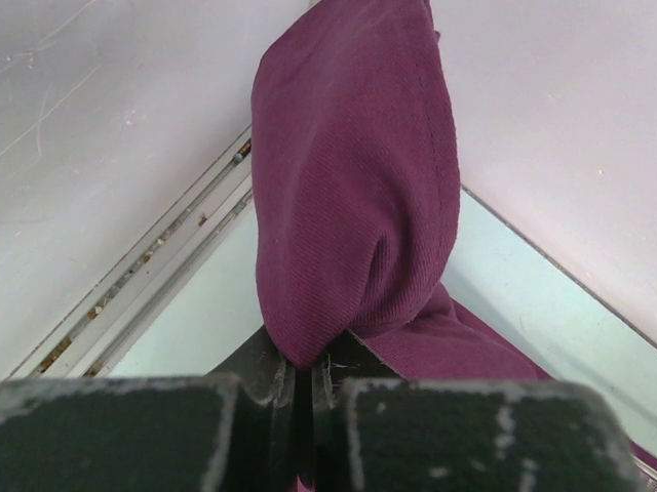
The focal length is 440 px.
**Question:** How do the surface at (627,287) and the surface at (40,220) compare, which is closer to the camera?
**Answer:** In the comparison between the surface at (627,287) and the surface at (40,220), the closer to the camera is the surface at (40,220).

**Question:** Estimate the distance from the camera to the surface at (349,295).
**Answer:** The surface at (349,295) has a depth from the camera of 9.6 centimeters.

**Question:** Would the surface at (354,91) be farther from the viewpoint than the surface at (547,350)? Answer yes or no.
**Answer:** No

**Question:** Find the distance between the surface at (315,73) and the camera.
**Answer:** The surface at (315,73) is at a depth of 11.3 centimeters.

